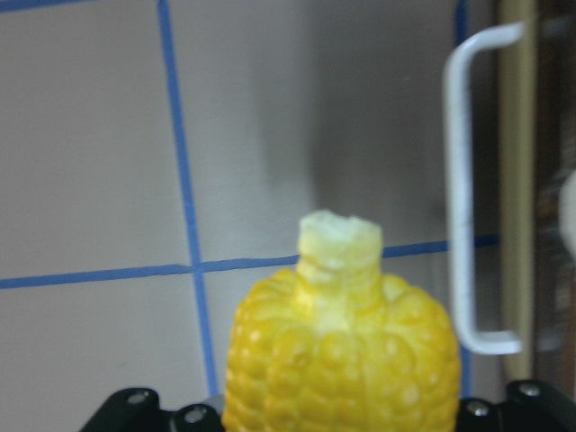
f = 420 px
**How far off is pixel 234,140 from whoever took this picture, in cm? Round it.**
37

**How far is pixel 392,237 from where the picture was taken, in cm? Round it.**
38

**distance from pixel 392,237 to pixel 113,285, in cm? Round it.**
27

**distance camera pixel 113,285
Give it in cm. Round it.**
40

**How far from pixel 13,297 is pixel 192,374, in cm? Round it.**
19

**Say the depth of pixel 485,253. Give it in cm. Round it.**
38

